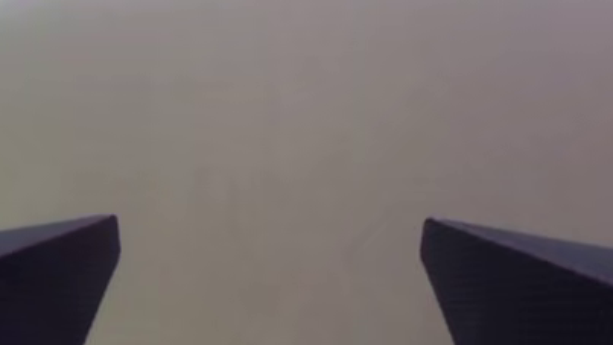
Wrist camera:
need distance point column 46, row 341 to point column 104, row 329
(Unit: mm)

That's roughly 235mm.

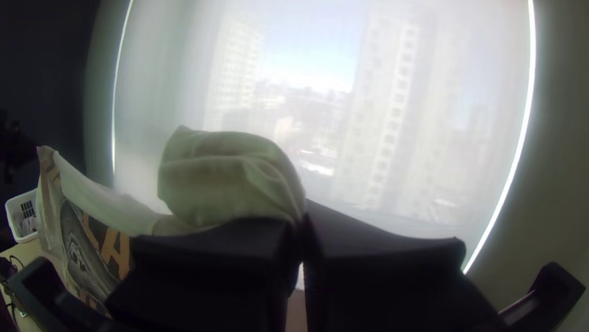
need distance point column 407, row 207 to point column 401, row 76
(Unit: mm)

That's roughly 421mm.

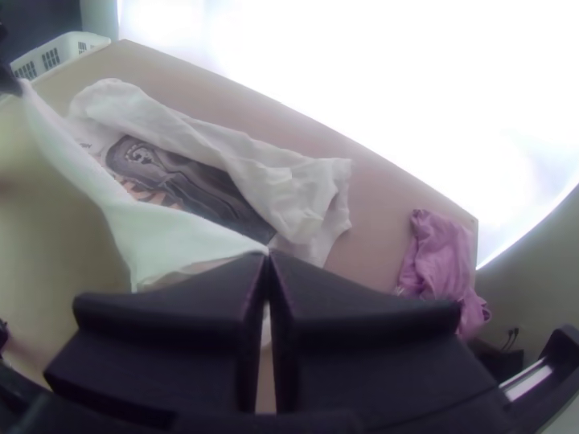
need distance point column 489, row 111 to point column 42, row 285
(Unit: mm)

That's roughly 977mm.

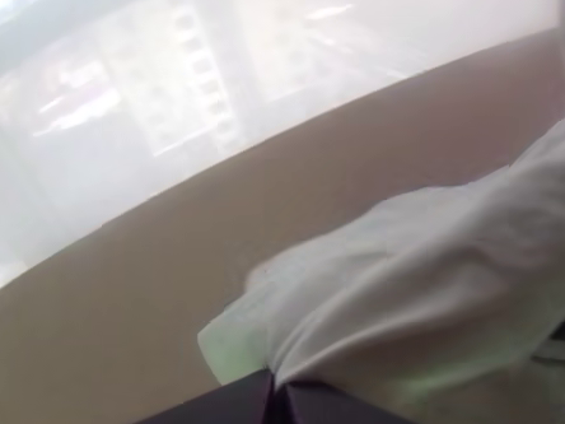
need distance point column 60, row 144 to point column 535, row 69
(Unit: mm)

That's roughly 524mm.

